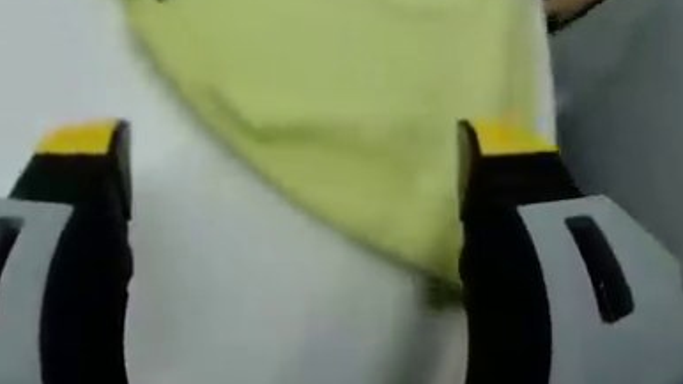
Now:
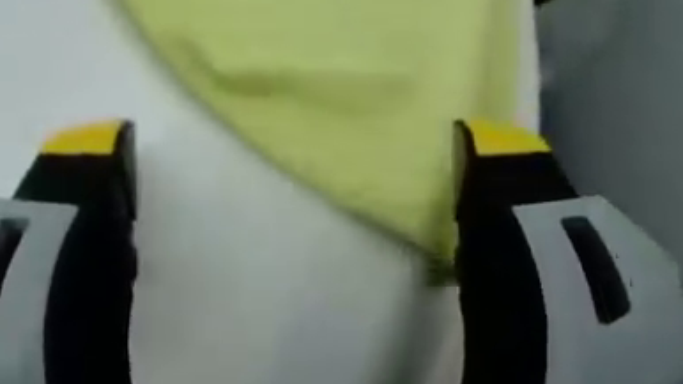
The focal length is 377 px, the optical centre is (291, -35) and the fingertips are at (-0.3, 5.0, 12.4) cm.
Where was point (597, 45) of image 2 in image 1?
[611, 68]
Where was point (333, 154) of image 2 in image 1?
[353, 195]
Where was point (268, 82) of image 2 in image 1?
[293, 129]
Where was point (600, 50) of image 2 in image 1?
[615, 73]
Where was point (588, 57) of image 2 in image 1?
[603, 80]
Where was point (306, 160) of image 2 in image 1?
[330, 203]
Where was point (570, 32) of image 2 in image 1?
[586, 60]
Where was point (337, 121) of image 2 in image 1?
[358, 163]
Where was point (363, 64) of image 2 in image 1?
[383, 106]
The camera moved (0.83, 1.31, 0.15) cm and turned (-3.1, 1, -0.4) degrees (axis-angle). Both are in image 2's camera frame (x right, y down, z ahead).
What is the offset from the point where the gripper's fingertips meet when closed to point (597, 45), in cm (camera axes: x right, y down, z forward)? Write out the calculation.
In image 1: (611, 68)
Lens distortion: too large to triangulate
Depth by eye ≈ 20.2 cm
Right of the camera ≈ 22.3 cm
Down from the camera ≈ 5.8 cm
From the fingertips = (right, down, depth) - fingertips = (22.3, 5.8, 20.2) - (-0.3, 5.0, 12.4) = (22.6, 0.8, 7.8) cm
Between the fingers? no
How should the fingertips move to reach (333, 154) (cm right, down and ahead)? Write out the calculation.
In image 1: (353, 195)
Lens distortion: too large to triangulate
Depth by eye ≈ 14.2 cm
Right of the camera ≈ 1.8 cm
Down from the camera ≈ 7.9 cm
From the fingertips = (right, down, depth) - fingertips = (1.8, 7.9, 14.2) - (-0.3, 5.0, 12.4) = (2.1, 2.9, 1.8) cm
Between the fingers? no
